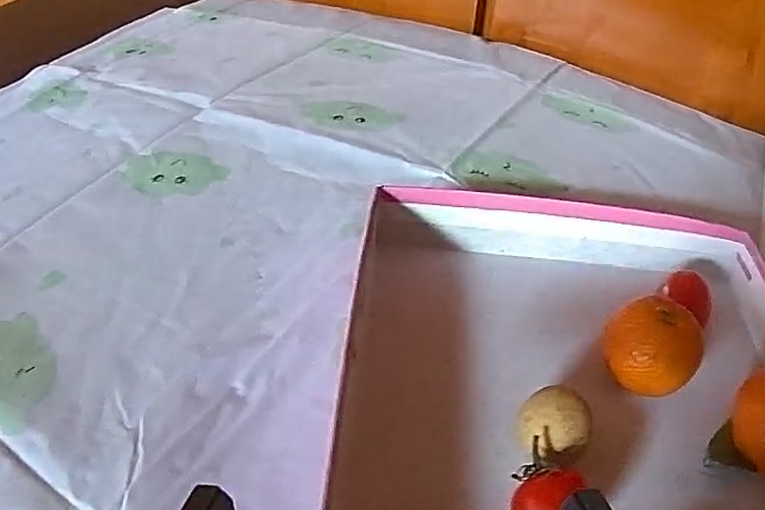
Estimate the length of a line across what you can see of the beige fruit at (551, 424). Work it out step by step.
Actual span ≈ 2.5 cm
Endpoints: (516, 424), (590, 424)
Span in pixels = 590 - 516 = 74 px
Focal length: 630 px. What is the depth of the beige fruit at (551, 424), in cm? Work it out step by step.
Distance = focal length × actual span / span in pixels = 630 × 2.5 / 74 = 21.3 cm
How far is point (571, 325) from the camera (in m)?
0.256
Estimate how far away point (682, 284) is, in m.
0.248
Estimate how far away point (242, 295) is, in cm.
26.3
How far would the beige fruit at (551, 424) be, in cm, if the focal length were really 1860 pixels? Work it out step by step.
Distance = focal length × actual span / span in pixels = 1860 × 2.5 / 74 = 62.8 cm
